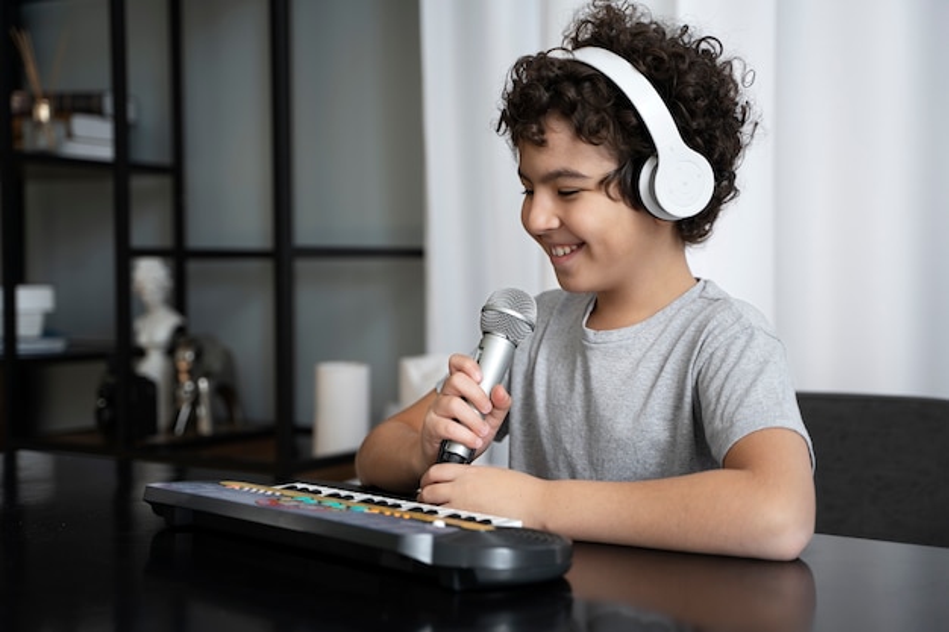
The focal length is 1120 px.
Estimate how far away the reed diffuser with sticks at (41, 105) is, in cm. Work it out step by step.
Endpoints: (25, 30), (38, 150)
True size ≈ 34.6 cm
Size in pixels = √((38 − 25)² + (150 − 30)²) = 121 px
Depth = focal length × true size ÷ size in pixels = 1120 × 34.6 ÷ 121 = 320.3 cm
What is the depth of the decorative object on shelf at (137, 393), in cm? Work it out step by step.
Endpoints: (109, 361), (109, 439)
True size ≈ 21.2 cm
Size in pixels = 439 − 361 = 78 px
Depth = focal length × true size ÷ size in pixels = 1120 × 21.2 ÷ 78 = 304.4 cm
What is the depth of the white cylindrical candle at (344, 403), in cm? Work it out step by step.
Endpoints: (341, 361), (339, 454)
True size ≈ 23.0 cm
Size in pixels = √((341 − 339)² + (454 − 361)²) = 93 px
Depth = focal length × true size ÷ size in pixels = 1120 × 23.0 ÷ 93 = 277.0 cm
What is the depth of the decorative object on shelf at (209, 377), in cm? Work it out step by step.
Endpoints: (205, 334), (205, 435)
True size ≈ 27.3 cm
Size in pixels = 435 − 334 = 101 px
Depth = focal length × true size ÷ size in pixels = 1120 × 27.3 ÷ 101 = 302.7 cm
